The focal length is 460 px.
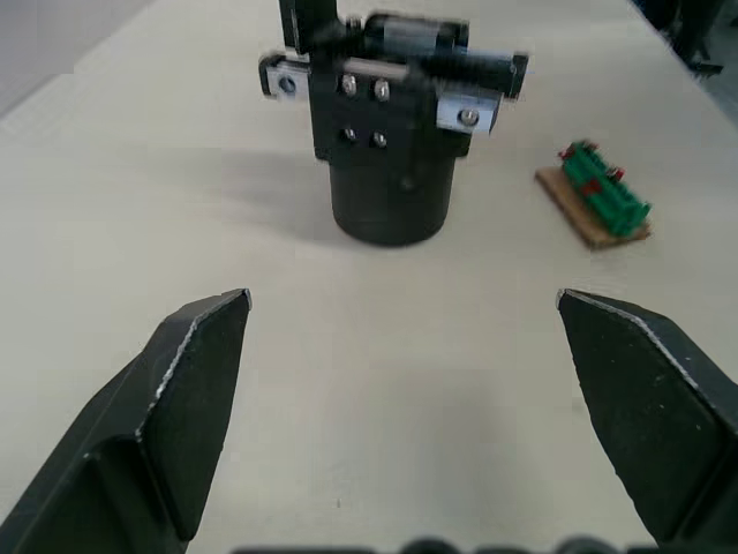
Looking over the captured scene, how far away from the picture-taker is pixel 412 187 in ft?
0.510

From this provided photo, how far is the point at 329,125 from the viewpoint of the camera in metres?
0.144

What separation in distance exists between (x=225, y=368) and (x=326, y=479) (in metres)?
0.053

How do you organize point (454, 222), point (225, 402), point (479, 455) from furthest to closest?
point (454, 222), point (479, 455), point (225, 402)

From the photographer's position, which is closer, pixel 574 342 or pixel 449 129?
pixel 574 342

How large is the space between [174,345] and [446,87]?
0.106 meters

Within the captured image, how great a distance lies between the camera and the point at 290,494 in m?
0.117

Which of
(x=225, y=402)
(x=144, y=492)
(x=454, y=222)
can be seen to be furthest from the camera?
(x=454, y=222)

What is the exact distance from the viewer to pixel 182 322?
0.245 ft

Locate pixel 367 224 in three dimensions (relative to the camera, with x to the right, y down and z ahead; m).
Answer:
(-0.001, -0.019, 0.174)

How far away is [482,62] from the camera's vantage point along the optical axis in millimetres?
142

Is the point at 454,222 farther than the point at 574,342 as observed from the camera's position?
Yes

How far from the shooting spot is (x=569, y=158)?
19.9cm

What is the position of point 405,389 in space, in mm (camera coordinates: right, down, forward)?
(10, 34, 135)

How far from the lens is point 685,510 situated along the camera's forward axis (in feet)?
0.211

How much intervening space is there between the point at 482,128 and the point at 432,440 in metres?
0.090

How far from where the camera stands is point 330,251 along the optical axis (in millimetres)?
179

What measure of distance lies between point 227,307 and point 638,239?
16.5 centimetres

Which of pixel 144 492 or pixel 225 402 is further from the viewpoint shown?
pixel 225 402

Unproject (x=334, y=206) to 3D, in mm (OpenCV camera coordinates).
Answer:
(-14, -28, 185)

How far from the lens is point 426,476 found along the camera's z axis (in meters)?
0.118

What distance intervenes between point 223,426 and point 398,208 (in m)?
0.103

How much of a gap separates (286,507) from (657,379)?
9.0cm
